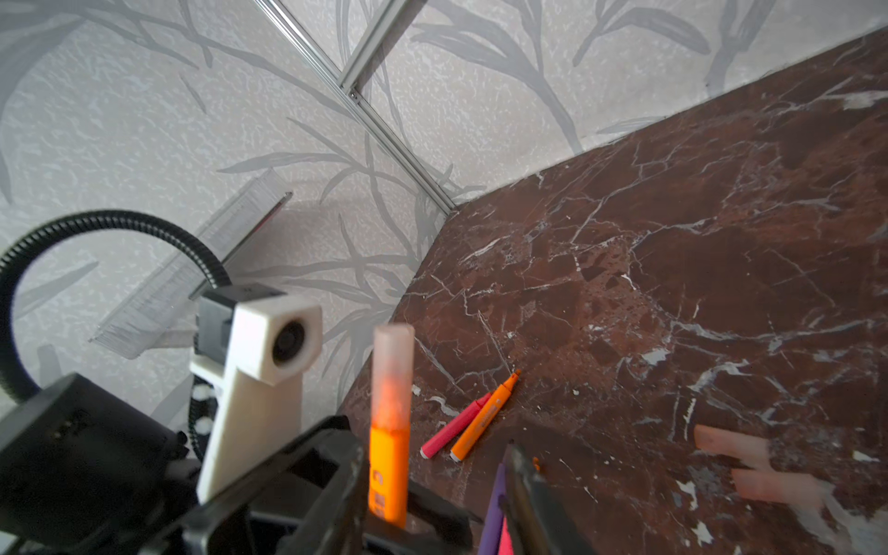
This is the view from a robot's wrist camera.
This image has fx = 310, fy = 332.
is the pink-red pen @ (458, 424) more right than the gripper fingers
Answer yes or no.
Yes

left or right to line up w/ the pen cap @ (393, 338)?
left

Please tell me if, in the camera image, the end effector must shift up or down to be aimed at the pen cap @ (393, 338).
up

